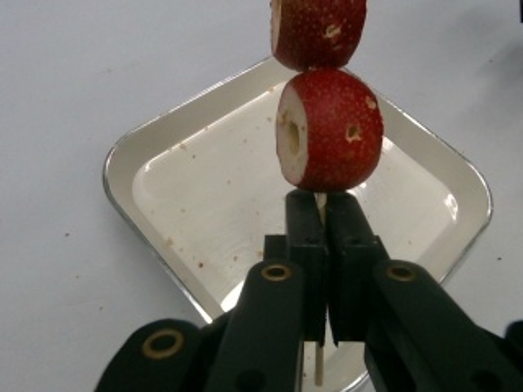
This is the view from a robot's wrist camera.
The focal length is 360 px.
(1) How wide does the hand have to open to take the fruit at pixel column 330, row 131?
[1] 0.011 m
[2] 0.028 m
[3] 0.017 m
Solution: 2
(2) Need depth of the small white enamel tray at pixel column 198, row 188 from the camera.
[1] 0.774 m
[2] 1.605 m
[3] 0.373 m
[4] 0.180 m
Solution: 4
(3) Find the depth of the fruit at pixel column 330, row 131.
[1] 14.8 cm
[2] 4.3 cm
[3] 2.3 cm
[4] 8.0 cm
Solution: 4
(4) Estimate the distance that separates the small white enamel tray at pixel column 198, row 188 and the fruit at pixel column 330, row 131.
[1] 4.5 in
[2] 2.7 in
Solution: 1
